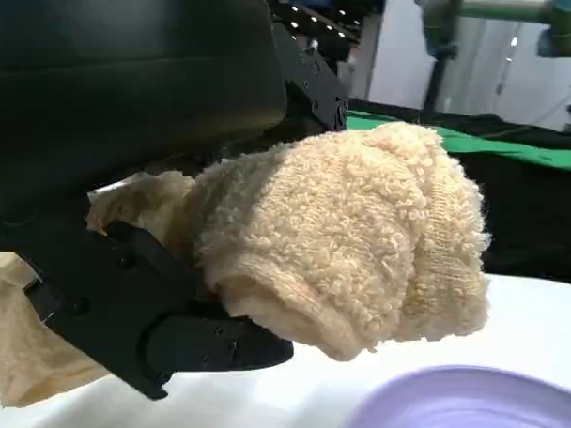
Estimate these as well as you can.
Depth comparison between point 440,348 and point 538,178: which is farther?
Depth comparison of point 440,348 and point 538,178: the farther is point 538,178.
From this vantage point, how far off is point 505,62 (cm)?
The depth at point 505,62 is 154.9 cm.
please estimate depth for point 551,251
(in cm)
Along the camera's viewing axis, point 551,251 is 64.8 cm out.
